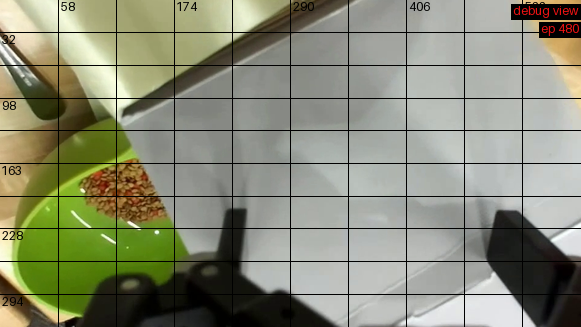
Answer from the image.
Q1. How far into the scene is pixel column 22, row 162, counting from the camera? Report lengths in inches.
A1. approximately 13.1 inches

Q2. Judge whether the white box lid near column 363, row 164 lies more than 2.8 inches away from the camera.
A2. yes

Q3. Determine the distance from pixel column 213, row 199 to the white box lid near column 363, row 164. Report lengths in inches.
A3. approximately 2.2 inches

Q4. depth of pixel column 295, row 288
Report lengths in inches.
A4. approximately 6.4 inches

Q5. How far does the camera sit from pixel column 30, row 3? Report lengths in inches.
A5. approximately 5.0 inches

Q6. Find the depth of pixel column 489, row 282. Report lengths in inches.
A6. approximately 6.4 inches

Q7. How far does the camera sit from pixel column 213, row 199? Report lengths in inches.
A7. approximately 6.4 inches

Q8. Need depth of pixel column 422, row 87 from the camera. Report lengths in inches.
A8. approximately 6.6 inches

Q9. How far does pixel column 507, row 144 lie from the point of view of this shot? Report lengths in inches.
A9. approximately 6.6 inches

